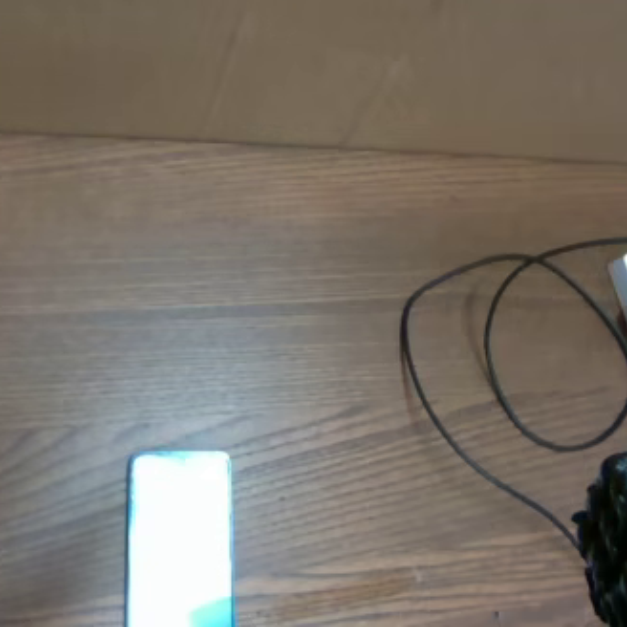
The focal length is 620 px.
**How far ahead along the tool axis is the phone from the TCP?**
Around 26.7 cm.

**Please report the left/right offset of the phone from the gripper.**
Left 5.0 cm.

